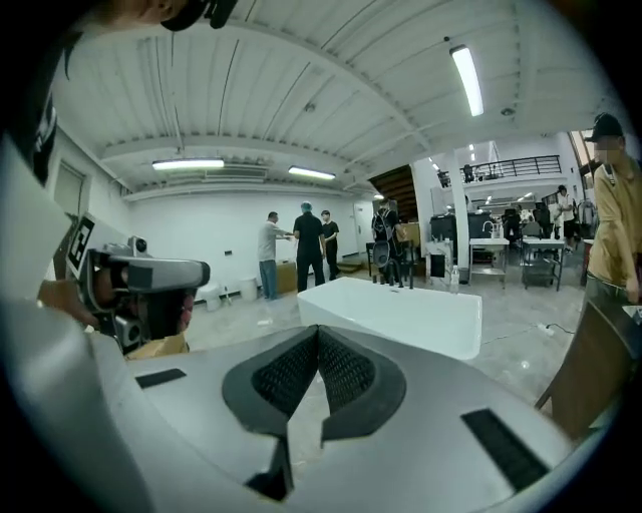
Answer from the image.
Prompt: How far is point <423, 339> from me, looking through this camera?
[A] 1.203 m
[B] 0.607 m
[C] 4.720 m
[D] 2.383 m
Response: B

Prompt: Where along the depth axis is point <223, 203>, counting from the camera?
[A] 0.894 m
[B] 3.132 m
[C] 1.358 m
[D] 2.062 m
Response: B

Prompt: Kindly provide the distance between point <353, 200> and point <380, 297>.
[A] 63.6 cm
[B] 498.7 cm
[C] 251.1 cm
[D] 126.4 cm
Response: B

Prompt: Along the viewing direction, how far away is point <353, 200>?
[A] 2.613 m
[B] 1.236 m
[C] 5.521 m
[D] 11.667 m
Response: C

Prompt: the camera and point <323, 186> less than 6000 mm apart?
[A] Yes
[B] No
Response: A

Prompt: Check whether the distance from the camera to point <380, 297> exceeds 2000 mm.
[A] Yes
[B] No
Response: B

